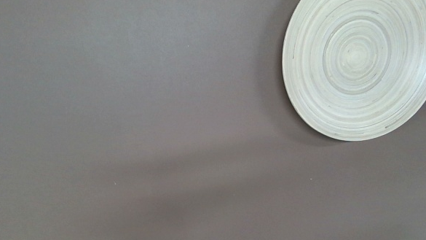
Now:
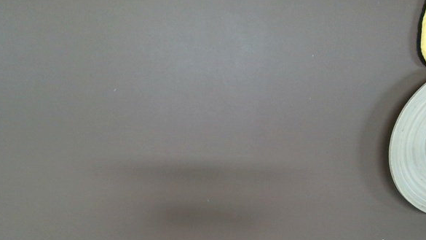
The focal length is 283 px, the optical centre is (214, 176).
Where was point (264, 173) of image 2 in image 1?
[165, 140]
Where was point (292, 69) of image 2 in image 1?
[157, 18]
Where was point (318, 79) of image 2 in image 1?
[189, 22]
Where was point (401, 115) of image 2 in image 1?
[285, 41]
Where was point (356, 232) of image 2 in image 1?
[281, 177]
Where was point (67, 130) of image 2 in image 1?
out of view
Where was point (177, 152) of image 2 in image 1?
[63, 141]
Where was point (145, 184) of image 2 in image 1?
[41, 184]
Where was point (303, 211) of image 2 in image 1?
[219, 169]
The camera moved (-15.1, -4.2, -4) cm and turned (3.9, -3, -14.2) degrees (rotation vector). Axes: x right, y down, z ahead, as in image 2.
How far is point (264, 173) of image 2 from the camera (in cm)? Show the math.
Same point in image 1: (165, 140)
Lens distortion: small
Without the rotation = (165, 140) rotated by (-3.9, 3, 14.2) degrees = (188, 151)
Shift in x = 188 − 264 = -76 px
Pixels from centre = 188 − 214 = -26 px
Depth = (focal length × move right − pixels from centre × move ahead) ÷ shift = (283 × (-15.1) − (-26) × (-4)) ÷ (-76) = (-4273.3 − 104) ÷ (-76) = -4377.3 ÷ (-76) = 57.6 cm
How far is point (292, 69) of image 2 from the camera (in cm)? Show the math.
Same point in image 1: (157, 18)
Lens distortion: small
Without the rotation = (157, 18) rotated by (-3.9, 3, 14.2) degrees = (210, 36)
Shift in x = 210 − 292 = -82 px
Pixels from centre = 210 − 214 = -4 px
Depth = (focal length × move right − pixels from centre × move ahead) ÷ shift = (283 × (-15.1) − (-4) × (-4)) ÷ (-82) = (-4273.3 − 16) ÷ (-82) = -4289.3 ÷ (-82) = 52.3 cm
